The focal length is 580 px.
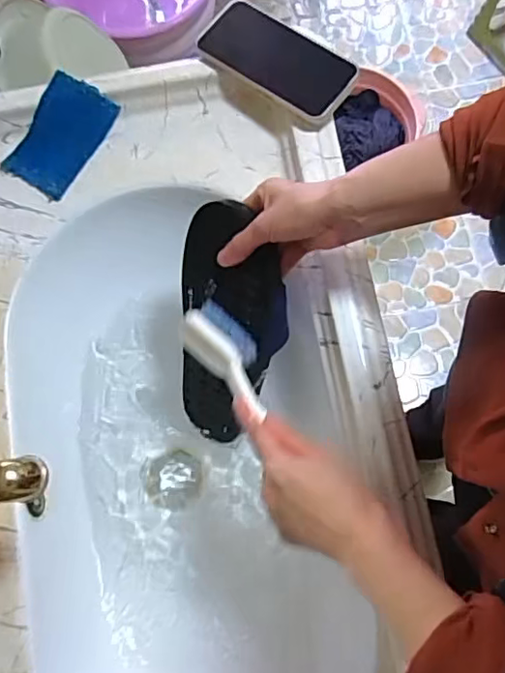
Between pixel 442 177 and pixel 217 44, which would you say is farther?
pixel 217 44

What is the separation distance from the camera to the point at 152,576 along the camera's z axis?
2.064 feet

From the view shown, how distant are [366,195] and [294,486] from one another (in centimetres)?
22.8

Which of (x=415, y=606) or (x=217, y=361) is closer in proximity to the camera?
(x=415, y=606)

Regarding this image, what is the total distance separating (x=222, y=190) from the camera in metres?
0.606

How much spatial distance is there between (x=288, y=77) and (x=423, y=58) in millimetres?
1211

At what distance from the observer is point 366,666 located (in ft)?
1.663

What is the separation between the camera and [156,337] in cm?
69.0

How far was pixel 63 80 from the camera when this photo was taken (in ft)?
1.963

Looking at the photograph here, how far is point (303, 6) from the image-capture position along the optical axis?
5.521 ft

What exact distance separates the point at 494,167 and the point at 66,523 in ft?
1.748

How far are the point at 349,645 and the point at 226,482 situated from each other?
0.683 ft

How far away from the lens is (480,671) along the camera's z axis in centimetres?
30.7

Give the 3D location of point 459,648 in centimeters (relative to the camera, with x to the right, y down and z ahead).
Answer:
(11.9, 17.8, 31.8)

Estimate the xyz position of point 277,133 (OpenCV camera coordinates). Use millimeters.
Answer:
(28, -208, 597)

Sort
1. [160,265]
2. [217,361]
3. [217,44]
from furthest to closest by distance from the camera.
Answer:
[160,265], [217,44], [217,361]

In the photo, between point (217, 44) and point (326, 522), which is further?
point (217, 44)

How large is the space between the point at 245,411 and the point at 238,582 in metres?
0.222

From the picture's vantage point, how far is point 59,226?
604 mm

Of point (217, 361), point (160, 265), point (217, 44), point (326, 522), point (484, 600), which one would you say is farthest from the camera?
point (160, 265)

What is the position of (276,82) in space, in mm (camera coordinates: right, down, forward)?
(26, -253, 580)

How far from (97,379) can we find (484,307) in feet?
1.407

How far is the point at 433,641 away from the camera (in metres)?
0.329
